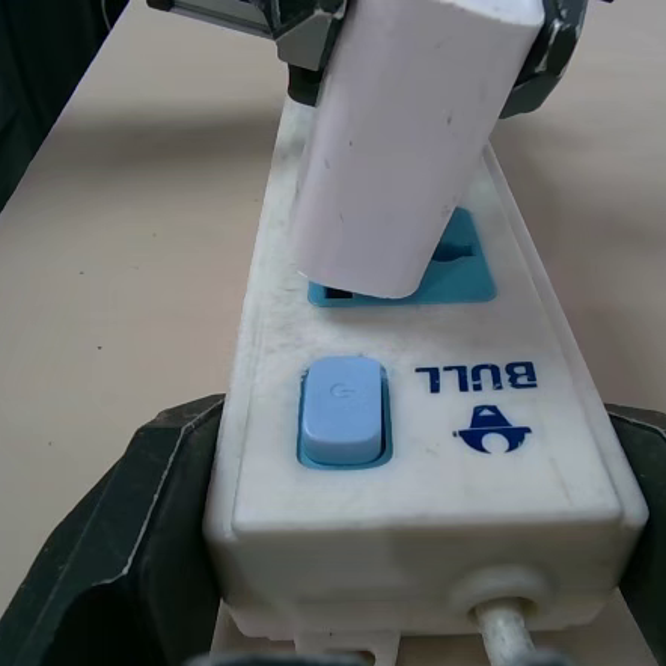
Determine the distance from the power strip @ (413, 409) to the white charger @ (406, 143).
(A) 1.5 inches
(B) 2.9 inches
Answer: A
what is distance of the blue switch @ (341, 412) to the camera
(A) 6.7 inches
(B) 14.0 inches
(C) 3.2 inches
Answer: C
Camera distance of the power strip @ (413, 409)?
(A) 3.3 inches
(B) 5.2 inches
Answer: A
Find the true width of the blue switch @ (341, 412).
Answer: 0.5 inches
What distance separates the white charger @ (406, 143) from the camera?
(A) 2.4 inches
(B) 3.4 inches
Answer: B
